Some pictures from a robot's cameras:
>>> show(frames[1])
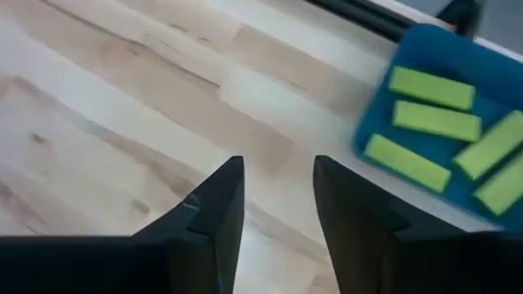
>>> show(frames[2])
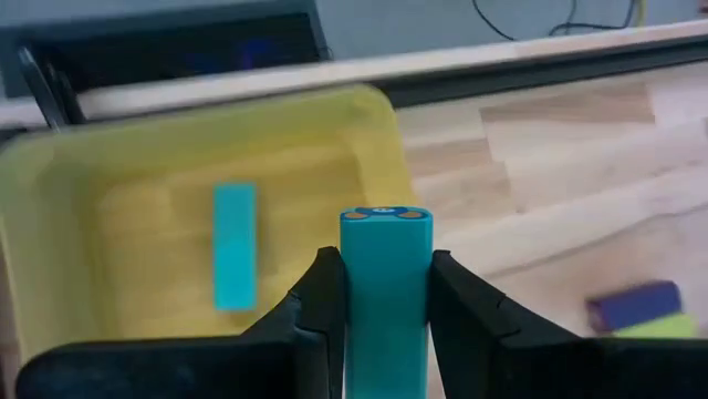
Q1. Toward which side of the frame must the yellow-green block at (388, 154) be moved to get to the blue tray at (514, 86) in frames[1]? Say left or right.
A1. right

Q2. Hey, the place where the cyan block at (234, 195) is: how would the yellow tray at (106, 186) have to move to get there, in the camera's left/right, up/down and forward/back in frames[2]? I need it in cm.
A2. right 7.9 / down 0.5 / forward 0.1

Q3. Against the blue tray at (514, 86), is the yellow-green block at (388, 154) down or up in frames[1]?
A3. down

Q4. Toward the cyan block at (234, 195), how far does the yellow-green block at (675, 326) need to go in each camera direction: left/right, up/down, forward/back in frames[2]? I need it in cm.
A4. left 32.6 / up 10.2 / back 6.0

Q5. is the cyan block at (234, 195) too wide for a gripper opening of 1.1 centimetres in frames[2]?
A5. Yep.

